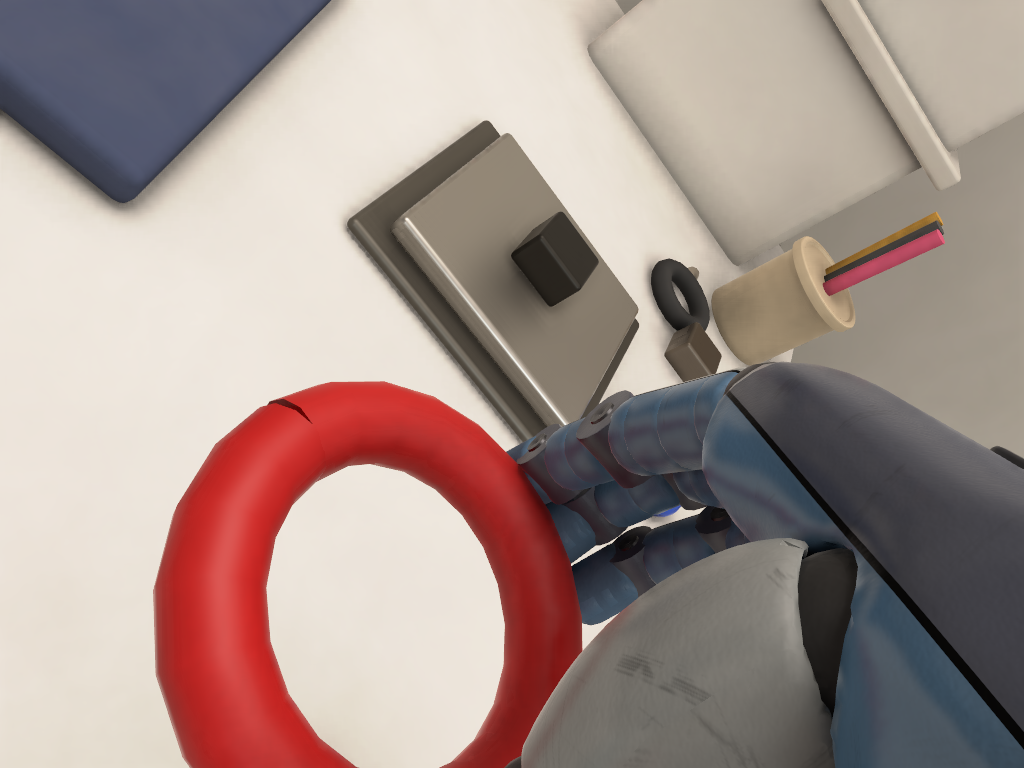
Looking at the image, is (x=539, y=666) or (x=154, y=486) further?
(x=154, y=486)

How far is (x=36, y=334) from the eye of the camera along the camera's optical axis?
0.959 ft

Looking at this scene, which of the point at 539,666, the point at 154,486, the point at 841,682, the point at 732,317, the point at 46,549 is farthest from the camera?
the point at 732,317

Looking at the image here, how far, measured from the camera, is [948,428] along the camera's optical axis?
0.095 m

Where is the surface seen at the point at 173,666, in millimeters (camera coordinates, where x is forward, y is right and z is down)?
(114, -46, 39)

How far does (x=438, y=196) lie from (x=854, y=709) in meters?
0.415

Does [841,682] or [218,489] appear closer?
[841,682]

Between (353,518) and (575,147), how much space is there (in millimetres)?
398

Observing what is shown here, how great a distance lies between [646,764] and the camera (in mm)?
76

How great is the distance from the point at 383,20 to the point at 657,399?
46.4cm

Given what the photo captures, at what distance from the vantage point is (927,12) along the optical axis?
63.1 centimetres

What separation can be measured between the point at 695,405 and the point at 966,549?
6.3cm

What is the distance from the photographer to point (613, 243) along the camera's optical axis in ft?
2.084

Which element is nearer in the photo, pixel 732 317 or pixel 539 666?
pixel 539 666

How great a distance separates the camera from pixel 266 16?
41.4 centimetres

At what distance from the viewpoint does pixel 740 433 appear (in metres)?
0.105

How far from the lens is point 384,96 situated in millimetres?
496

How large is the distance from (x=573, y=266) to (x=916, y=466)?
0.406 meters

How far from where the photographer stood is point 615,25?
0.727 metres

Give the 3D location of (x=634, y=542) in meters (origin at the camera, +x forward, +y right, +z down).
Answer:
(0.176, 0.026, 0.033)

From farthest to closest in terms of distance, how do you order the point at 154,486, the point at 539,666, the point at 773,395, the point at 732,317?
1. the point at 732,317
2. the point at 154,486
3. the point at 539,666
4. the point at 773,395

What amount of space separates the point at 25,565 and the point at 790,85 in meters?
0.653

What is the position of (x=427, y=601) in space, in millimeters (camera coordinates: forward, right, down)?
(371, -38, 97)
